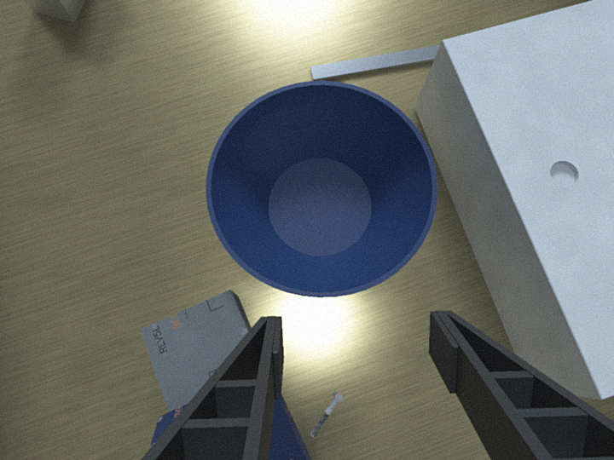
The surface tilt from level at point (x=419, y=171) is 61°.
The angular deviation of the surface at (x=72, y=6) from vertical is 0°.
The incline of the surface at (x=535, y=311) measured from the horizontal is 90°.
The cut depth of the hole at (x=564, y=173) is 4 mm.
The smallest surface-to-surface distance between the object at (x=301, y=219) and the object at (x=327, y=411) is 68 mm.
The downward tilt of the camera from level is 75°.
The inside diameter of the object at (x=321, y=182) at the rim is 134 mm.
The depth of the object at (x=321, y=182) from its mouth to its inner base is 45 mm.
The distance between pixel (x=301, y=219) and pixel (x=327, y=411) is 126 mm.
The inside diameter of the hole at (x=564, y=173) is 15 mm.
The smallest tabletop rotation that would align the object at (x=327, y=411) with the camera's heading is 36°.
